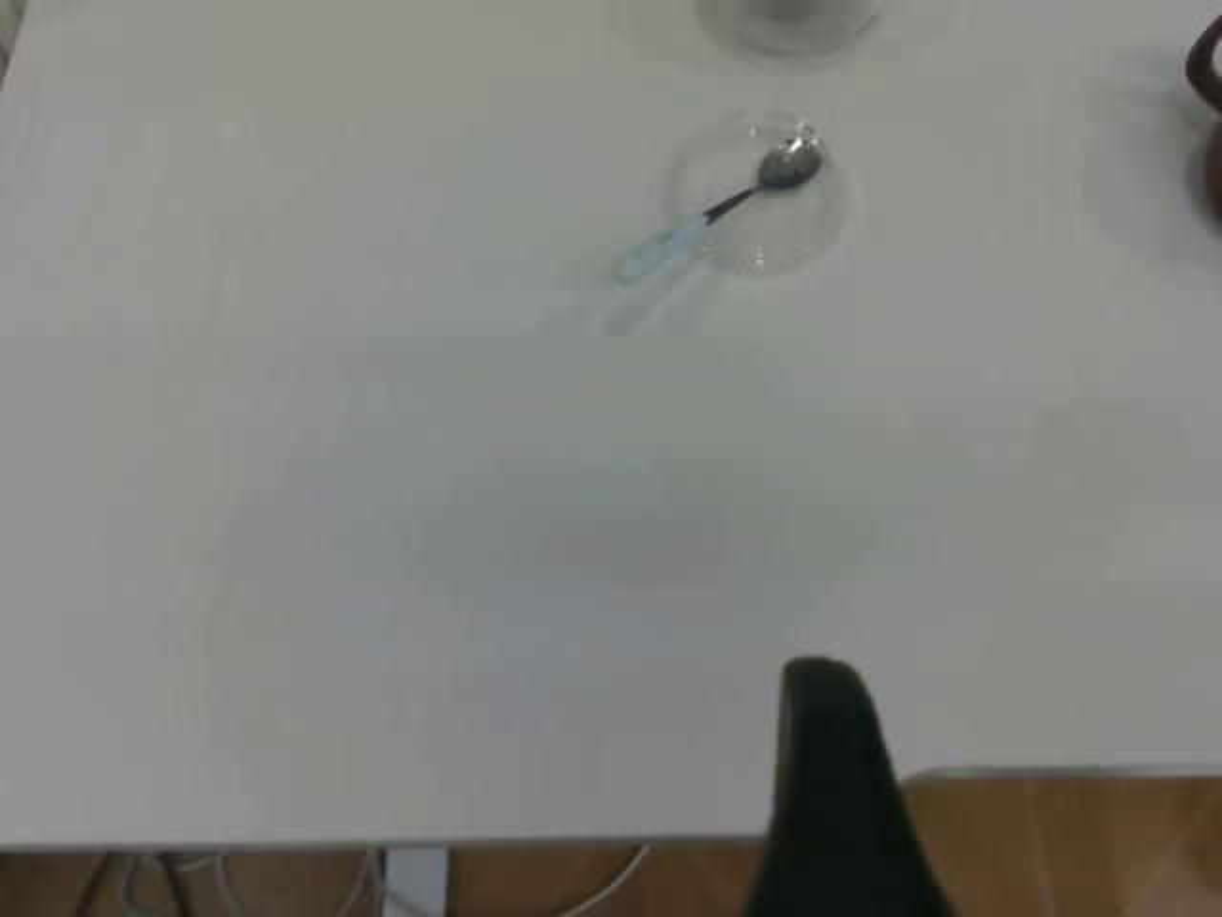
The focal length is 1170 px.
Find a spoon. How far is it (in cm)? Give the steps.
Pixel: (791, 163)
Edge pixels: (616, 269), (818, 148)
Span in the image = √((818 − 616)² + (269 − 148)²) = 235 px
True span ≈ 12.0 cm
Distance = focal length × true span / span in the image = 1170 × 12.0 / 235 = 59.7 cm
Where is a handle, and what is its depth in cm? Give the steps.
Pixel: (652, 256)
Edge pixels: (619, 276), (705, 220)
Span in the image = √((705 − 619)² + (276 − 220)²) = 103 px
True span ≈ 5.1 cm
Distance = focal length × true span / span in the image = 1170 × 5.1 / 103 = 57.9 cm
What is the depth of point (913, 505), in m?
0.504
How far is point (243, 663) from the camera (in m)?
0.476
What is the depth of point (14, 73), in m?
0.607
